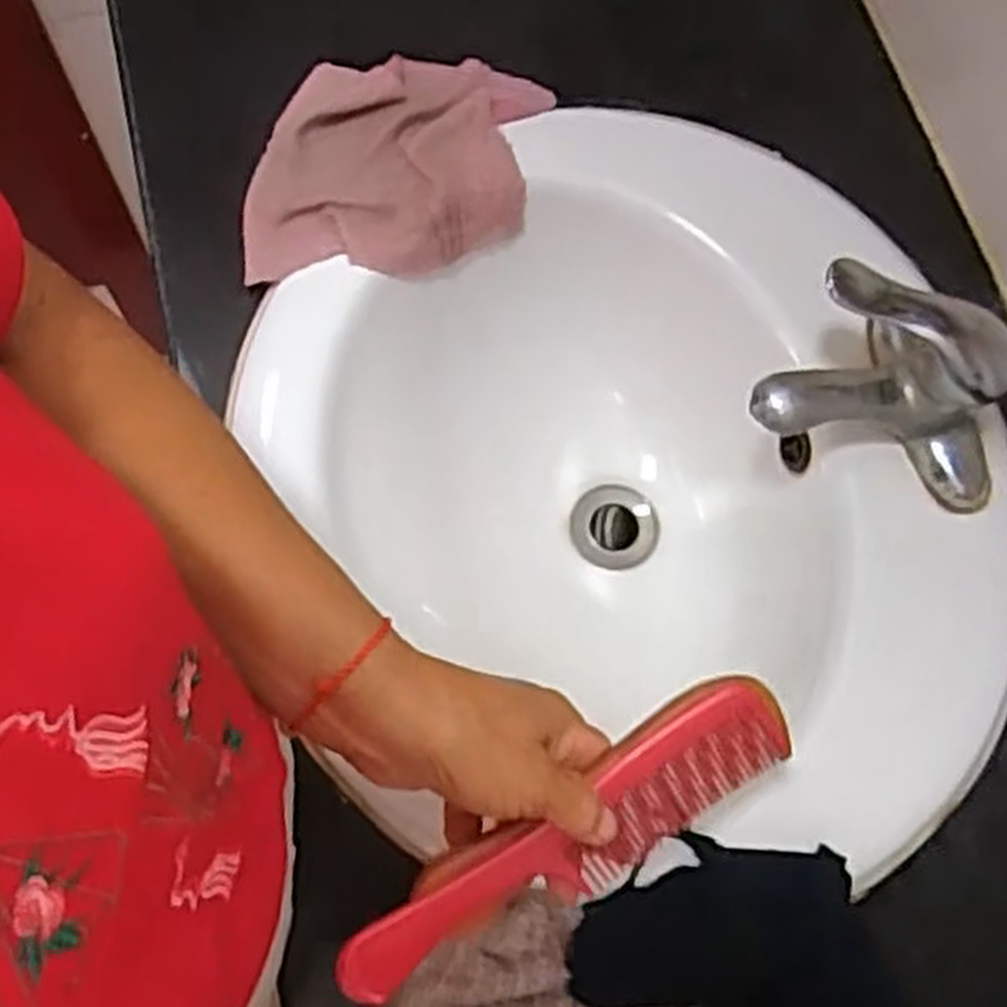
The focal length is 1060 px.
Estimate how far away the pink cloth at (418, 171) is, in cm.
68.7
